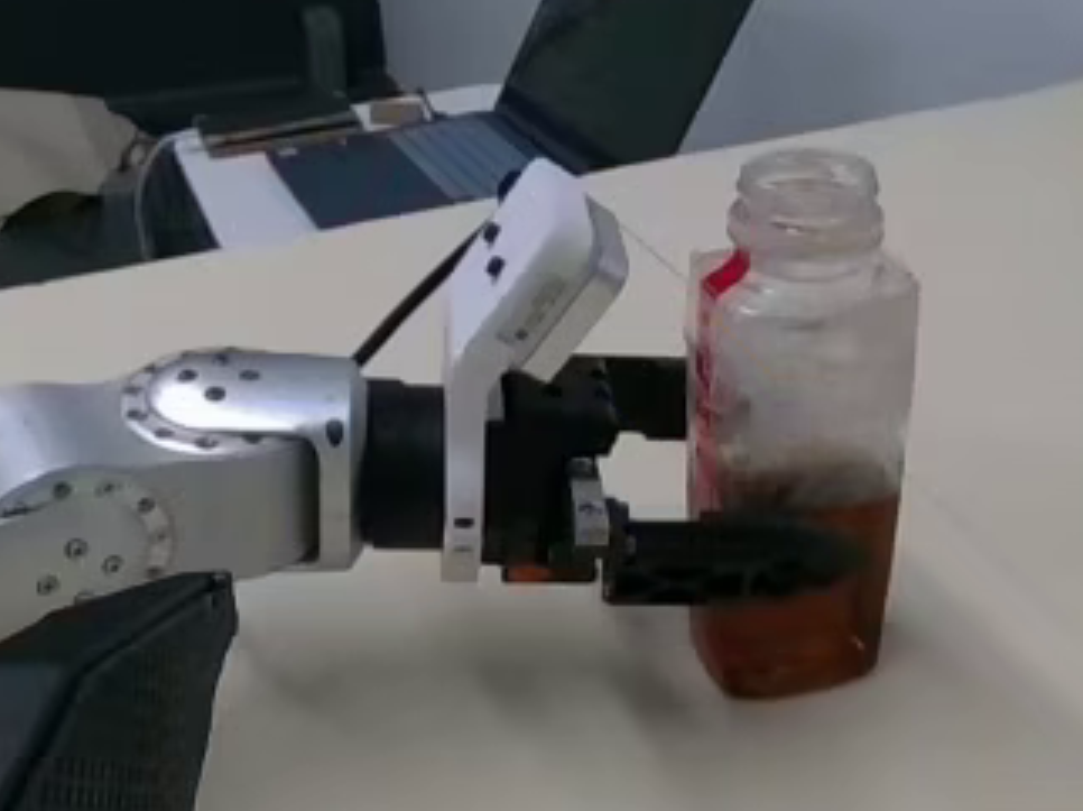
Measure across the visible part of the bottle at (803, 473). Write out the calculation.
Physical size ≈ 15.5 cm
Endpoints: (803, 149), (803, 691)
Apparent size = 691 − 149 = 542 px
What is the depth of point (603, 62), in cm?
96.4
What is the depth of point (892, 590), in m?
0.428
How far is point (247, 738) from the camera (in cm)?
38.5
